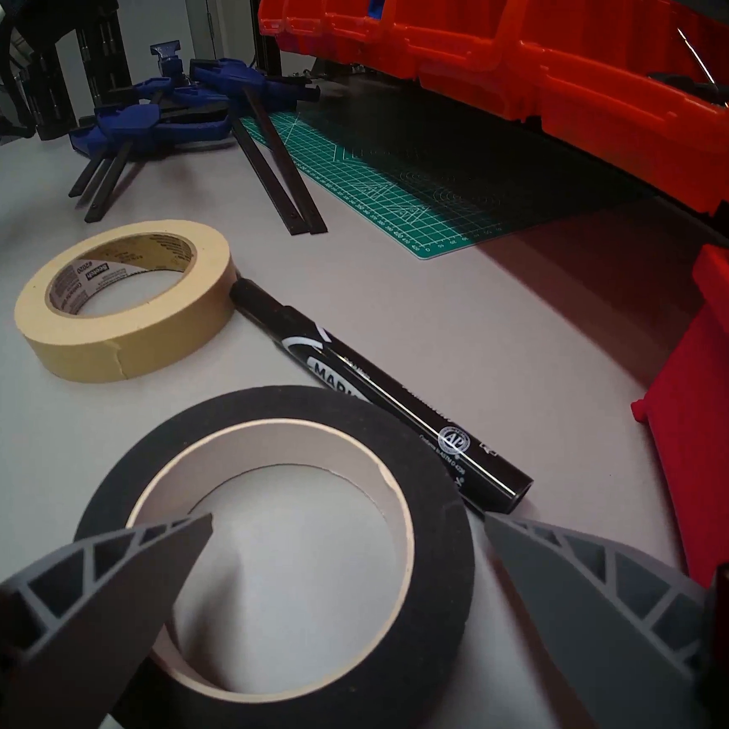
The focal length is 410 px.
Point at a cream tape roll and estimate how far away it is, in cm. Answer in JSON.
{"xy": [131, 343], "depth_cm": 17.0}
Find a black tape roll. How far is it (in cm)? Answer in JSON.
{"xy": [324, 727], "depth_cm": 7.8}
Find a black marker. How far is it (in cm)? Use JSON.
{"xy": [490, 483], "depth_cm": 12.7}
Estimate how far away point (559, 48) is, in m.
0.133
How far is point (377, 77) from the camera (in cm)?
64.8
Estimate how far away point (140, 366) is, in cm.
17.9
